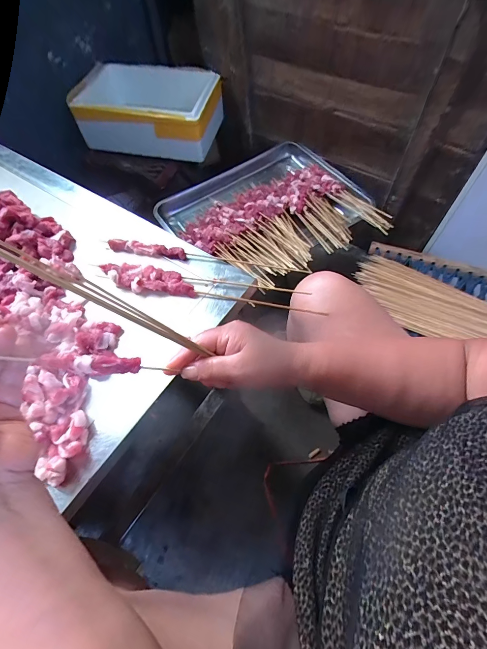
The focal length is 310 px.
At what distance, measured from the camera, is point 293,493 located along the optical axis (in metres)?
0.717

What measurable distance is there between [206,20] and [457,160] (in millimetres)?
686

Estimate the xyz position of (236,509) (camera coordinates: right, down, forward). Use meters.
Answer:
(-0.017, 0.440, 0.743)

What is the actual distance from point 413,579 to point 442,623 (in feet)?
0.072

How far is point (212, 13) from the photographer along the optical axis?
71.3cm

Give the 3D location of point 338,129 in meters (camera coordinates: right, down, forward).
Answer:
(0.258, -0.532, 0.852)

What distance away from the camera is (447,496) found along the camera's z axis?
0.199 meters

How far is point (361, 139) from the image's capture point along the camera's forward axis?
858 millimetres

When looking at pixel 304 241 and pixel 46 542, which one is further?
pixel 304 241

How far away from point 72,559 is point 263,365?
192 millimetres

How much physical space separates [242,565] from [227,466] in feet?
0.670

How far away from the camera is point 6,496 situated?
0.603 feet

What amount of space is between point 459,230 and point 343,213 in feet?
0.928

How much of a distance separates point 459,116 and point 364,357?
0.686 meters

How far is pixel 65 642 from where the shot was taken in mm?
154

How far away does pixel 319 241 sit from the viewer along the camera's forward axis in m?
0.668

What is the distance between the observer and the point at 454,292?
655 millimetres

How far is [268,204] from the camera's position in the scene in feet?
2.366

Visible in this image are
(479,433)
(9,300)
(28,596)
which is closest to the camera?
(28,596)

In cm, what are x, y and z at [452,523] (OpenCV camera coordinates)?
(12.5, 11.9, 18.7)

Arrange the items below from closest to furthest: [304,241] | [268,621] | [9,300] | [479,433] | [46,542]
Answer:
[46,542], [479,433], [268,621], [9,300], [304,241]

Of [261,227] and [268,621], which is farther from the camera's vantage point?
[261,227]

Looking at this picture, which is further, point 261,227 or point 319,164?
point 319,164
